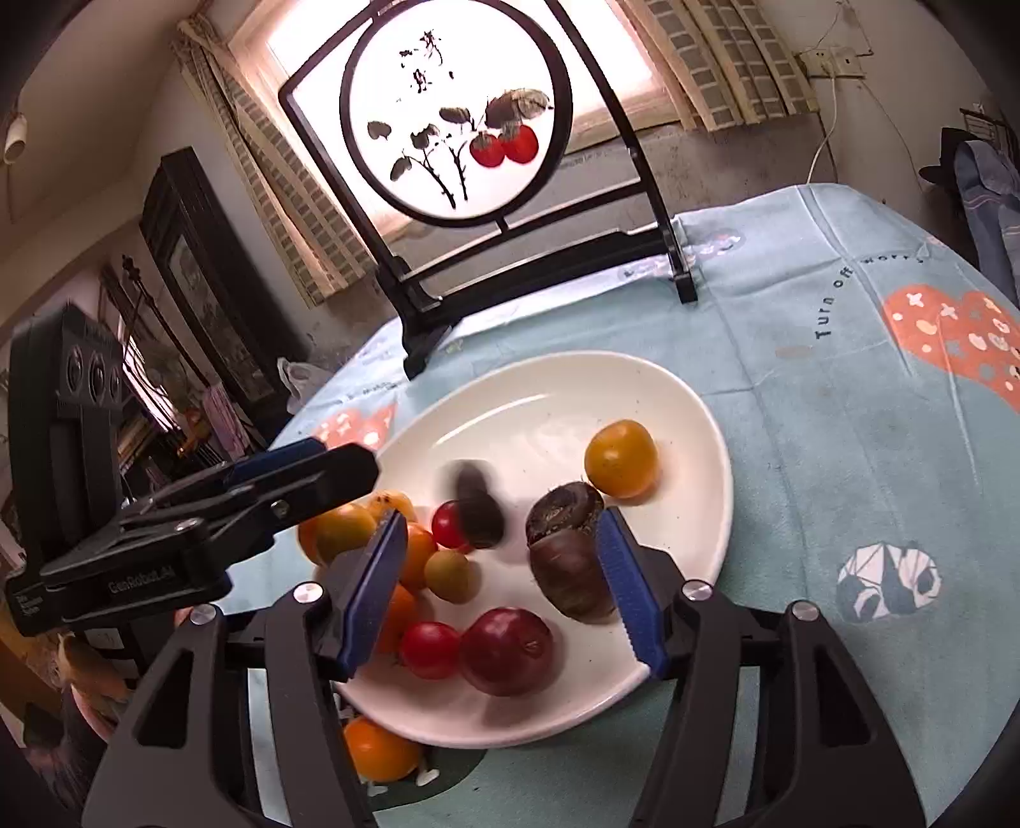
1. Would sliding the small yellow-brown round fruit at pixel x=621, y=458 a little rightward in the image bring it nearer to the red tomato at pixel x=430, y=648?
[A] no [B] yes
A
2. If the red tomato at pixel x=430, y=648 got shoved away from the small yellow-brown round fruit at pixel x=621, y=458, would it move to the right from the camera's view?
[A] yes [B] no
B
